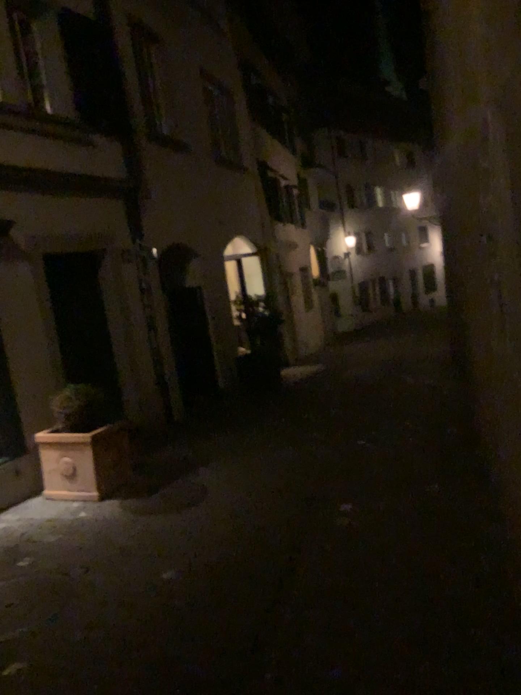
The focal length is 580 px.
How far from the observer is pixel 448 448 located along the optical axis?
4.95 meters

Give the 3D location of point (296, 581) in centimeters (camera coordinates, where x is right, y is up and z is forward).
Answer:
(20, -129, 314)

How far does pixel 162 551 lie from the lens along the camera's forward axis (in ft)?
12.2

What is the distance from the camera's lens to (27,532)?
14.0 ft

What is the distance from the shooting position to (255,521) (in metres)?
4.03

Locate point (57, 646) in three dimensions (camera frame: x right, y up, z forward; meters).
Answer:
(-0.97, -1.47, 2.80)

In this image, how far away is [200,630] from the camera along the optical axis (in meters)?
2.78

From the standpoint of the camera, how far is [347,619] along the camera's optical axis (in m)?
2.71

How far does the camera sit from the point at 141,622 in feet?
9.54

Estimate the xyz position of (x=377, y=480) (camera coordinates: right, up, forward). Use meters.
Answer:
(0.91, -1.08, 4.49)

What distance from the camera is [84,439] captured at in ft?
15.6

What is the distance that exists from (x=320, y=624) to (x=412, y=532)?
1020 mm

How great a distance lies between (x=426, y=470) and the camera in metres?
4.53

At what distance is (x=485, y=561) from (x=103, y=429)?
315 centimetres
